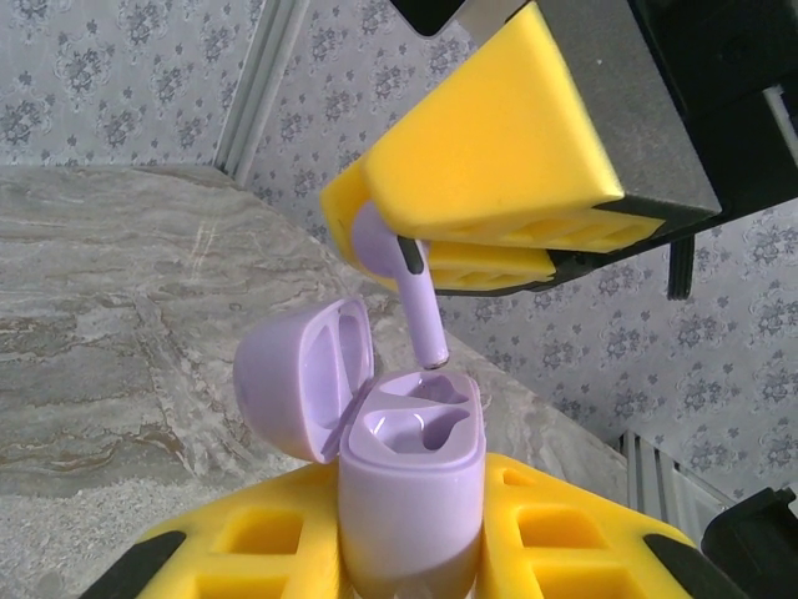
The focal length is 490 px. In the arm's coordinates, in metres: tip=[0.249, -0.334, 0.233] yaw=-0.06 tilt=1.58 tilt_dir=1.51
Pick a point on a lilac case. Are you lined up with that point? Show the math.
Lilac case: at (405, 431)
Spot straight below the gripper: (412, 484)
Offset right in the picture ~ -0.009 m
Offset up in the picture ~ -0.010 m (measured parallel to the ground, though from here the point appears above the landing spot)
Picture right, in the arm's axes = (cos(yaw), sin(yaw)) = (cos(-0.06), sin(-0.06)) = (0.998, -0.060)
Picture up, in the arm's axes = (-sin(yaw), cos(yaw)) = (0.060, 0.998)
Move = offset right * picture right + offset up * picture up = -0.009 * (0.998, -0.060) + (-0.010) * (0.060, 0.998) = (-0.010, -0.009) m
New position = tip + move = (0.249, -0.334) + (-0.010, -0.009) = (0.239, -0.343) m
Distance to move = sqrt((-0.010)**2 + (-0.009)**2) = 0.013 m
Lined up (within 0.02 m)? 0.013 < 0.02, so yes
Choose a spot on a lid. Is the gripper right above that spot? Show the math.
Lid: at (303, 362)
Spot straight below the gripper: (412, 484)
Offset right in the picture ~ -0.028 m
Offset up in the picture ~ -0.013 m (measured parallel to the ground, though from here the point appears above the landing spot)
Picture right, in the arm's axes = (cos(yaw), sin(yaw)) = (cos(-0.06), sin(-0.06)) = (0.998, -0.060)
Picture up, in the arm's axes = (-sin(yaw), cos(yaw)) = (0.060, 0.998)
Move = offset right * picture right + offset up * picture up = -0.028 * (0.998, -0.060) + (-0.013) * (0.060, 0.998) = (-0.029, -0.011) m
New position = tip + move = (0.249, -0.334) + (-0.029, -0.011) = (0.220, -0.345) m
Distance to move = sqrt((-0.029)**2 + (-0.011)**2) = 0.031 m
Lined up (within 0.02 m)? 0.031 >= 0.02, so no
